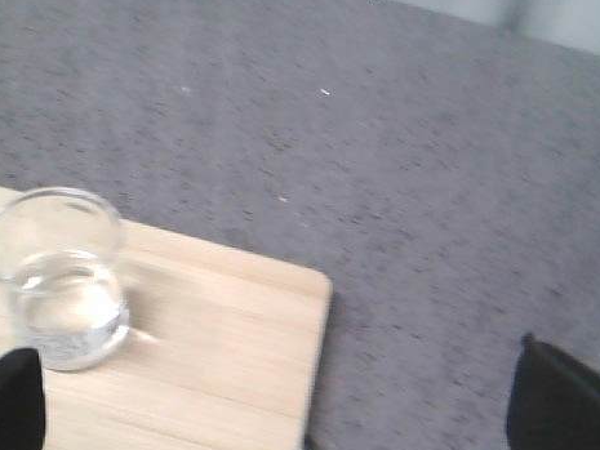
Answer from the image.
**please estimate depth for the spot at (84, 49)
In inches, please. Return JSON.**
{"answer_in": 16.8}

**Can you tell me which is farther away, the spot at (423, 156) or the spot at (391, 424)? Return JSON.**
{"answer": "spot at (423, 156)"}

**I need the actual distance from the spot at (218, 7) to the spot at (230, 342), not the on-screen one. In inches, please. Return JSON.**
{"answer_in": 12.2}

**camera to the spot at (230, 342) distance pls
In inches, please. Return JSON.**
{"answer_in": 10.8}

**Depth to the spot at (341, 330), please. In inches, please. Return JSON.**
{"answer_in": 12.2}

**How far does the camera sit from the spot at (260, 299)? In inches, please. Return JSON.**
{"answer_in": 11.5}

**For this image, determine the depth of the spot at (218, 7). In inches, please. Return JSON.**
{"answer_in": 19.2}

